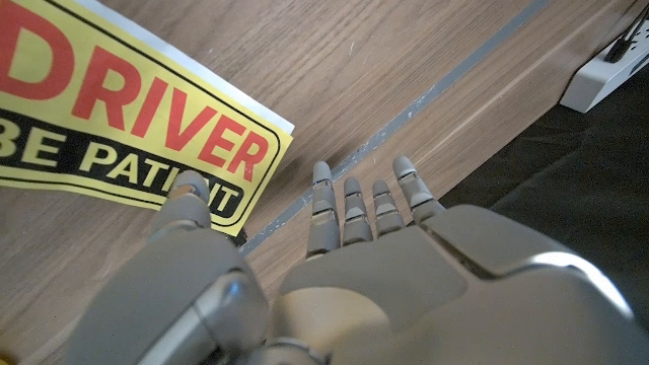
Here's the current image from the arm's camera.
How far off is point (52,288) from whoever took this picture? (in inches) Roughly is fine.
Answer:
7 in
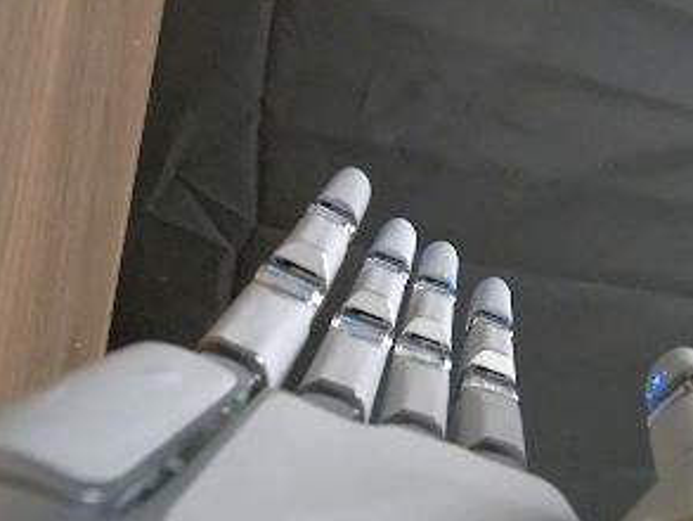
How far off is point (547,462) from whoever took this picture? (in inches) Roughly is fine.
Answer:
24 in
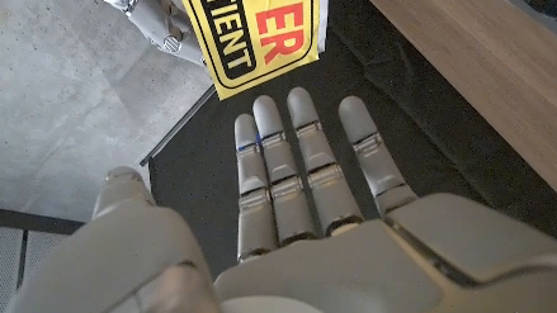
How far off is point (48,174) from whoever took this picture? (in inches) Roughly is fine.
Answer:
42 in
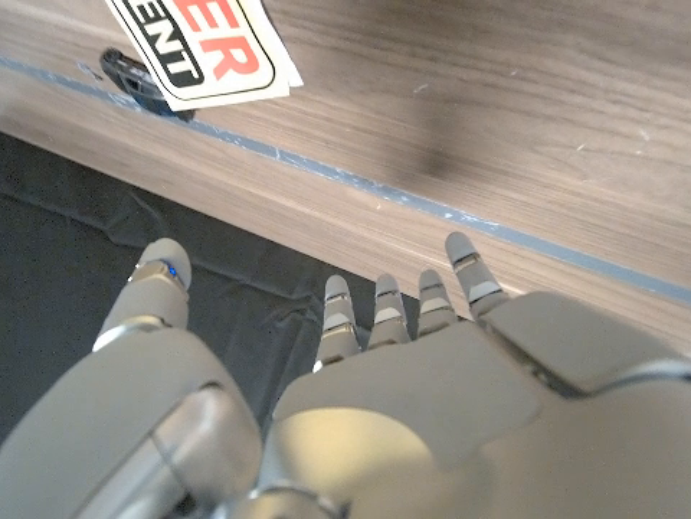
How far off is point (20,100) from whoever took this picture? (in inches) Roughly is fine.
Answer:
16 in
